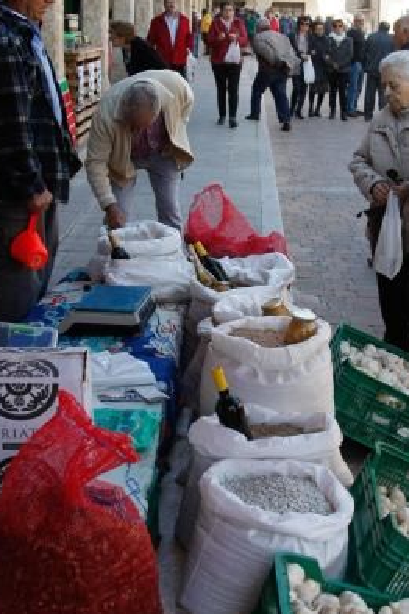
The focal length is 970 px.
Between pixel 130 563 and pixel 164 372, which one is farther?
pixel 164 372

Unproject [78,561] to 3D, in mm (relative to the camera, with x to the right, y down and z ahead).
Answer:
(-310, 629, 2433)

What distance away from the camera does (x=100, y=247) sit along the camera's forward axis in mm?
5041

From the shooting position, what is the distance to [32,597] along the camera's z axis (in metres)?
2.47

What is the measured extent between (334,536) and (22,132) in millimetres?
2231

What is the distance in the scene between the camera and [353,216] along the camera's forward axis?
1038 centimetres

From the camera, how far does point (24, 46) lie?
4160 millimetres

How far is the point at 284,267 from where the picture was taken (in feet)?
16.0

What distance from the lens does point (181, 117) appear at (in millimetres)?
6137

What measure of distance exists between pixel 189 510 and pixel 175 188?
3.58 m

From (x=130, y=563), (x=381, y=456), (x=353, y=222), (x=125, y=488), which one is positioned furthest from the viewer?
(x=353, y=222)

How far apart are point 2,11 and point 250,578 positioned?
261 cm

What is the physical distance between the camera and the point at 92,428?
2568mm

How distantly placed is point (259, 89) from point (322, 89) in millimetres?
4046

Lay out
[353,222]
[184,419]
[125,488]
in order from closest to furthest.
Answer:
[125,488] < [184,419] < [353,222]

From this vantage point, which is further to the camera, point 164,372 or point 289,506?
point 164,372

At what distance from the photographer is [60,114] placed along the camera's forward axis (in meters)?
4.43

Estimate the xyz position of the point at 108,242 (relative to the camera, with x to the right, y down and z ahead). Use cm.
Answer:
(-48, -32, 494)

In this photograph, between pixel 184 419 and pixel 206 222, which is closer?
pixel 184 419

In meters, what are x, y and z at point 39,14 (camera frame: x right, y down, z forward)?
(-0.72, -1.28, 4.33)

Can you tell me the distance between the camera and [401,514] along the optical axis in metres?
3.37

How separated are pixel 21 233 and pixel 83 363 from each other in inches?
59.8

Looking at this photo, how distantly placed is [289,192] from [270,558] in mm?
9229
